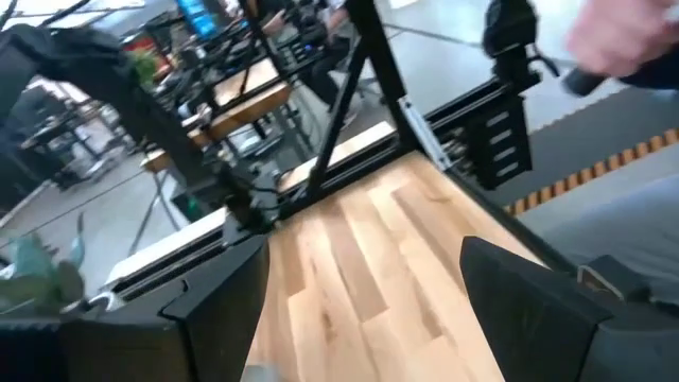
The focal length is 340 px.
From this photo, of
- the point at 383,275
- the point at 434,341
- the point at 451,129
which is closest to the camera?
the point at 434,341

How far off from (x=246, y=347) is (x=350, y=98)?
0.579 metres

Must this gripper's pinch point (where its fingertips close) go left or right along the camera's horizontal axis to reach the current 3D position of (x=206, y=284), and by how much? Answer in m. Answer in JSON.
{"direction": "left", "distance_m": 0.038}

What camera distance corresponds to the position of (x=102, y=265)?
3079mm

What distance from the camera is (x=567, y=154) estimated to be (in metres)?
1.695

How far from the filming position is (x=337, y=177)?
0.711 meters

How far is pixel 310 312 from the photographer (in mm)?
487

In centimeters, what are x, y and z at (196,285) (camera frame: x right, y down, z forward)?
(-3.0, 1.9, 7.0)

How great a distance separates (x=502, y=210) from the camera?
479 millimetres

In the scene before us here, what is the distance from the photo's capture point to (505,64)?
2.206 ft

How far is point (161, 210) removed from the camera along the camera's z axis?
11.512 feet

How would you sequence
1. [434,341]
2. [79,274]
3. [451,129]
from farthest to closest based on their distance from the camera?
[451,129] > [79,274] > [434,341]

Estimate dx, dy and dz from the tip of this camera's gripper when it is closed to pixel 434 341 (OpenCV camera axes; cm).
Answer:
(9.3, 14.4, 26.9)

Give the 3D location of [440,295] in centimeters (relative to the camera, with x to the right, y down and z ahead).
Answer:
(12.1, 12.4, 41.9)

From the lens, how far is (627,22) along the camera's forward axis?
284 millimetres

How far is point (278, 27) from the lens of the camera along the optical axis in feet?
6.931

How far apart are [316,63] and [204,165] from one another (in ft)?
5.030

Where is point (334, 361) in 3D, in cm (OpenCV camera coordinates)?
(-0.8, 20.1, 41.1)

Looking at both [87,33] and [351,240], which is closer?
[87,33]

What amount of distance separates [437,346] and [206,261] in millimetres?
521

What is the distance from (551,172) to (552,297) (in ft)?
6.090

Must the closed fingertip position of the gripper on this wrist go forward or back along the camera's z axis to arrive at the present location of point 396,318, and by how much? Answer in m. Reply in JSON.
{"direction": "forward", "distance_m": 0.311}

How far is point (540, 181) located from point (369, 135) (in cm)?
120.4

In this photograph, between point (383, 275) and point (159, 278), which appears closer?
point (383, 275)

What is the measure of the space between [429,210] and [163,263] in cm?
57.7

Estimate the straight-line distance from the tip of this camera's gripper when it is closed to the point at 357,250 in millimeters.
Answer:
442

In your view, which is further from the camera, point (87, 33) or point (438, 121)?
point (438, 121)
